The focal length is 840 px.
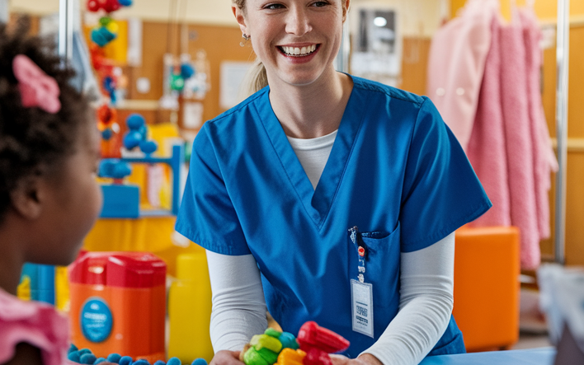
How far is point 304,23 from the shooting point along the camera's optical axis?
1.42 meters

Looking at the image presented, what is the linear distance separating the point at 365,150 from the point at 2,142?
2.45 ft

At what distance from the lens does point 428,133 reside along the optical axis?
1.41m

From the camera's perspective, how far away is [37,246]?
84 centimetres

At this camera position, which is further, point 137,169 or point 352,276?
point 137,169

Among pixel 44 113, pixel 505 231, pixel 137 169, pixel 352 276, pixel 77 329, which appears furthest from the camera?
pixel 137 169

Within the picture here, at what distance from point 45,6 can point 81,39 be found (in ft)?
10.7

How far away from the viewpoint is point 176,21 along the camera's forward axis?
6.54 metres

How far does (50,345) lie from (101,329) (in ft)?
6.02

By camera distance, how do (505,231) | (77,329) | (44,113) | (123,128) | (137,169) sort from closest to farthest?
(44,113), (77,329), (505,231), (137,169), (123,128)

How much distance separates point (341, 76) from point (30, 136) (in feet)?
2.67

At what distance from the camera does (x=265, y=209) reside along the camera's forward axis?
140 cm

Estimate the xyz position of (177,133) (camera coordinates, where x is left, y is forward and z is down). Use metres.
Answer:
(0.69, 5.10, -0.30)

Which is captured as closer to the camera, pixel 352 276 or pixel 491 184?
pixel 352 276

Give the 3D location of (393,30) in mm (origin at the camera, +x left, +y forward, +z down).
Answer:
(-508, 4163, -757)

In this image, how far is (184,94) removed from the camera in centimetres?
625

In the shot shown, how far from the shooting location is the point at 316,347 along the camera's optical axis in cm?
105

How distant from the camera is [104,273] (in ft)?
8.24

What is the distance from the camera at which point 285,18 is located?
1.43 m

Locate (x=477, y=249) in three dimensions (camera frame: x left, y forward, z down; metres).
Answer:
(-0.70, 3.17, 0.25)

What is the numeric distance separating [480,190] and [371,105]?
0.24 metres

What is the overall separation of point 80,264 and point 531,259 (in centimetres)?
204

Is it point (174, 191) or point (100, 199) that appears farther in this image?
point (174, 191)
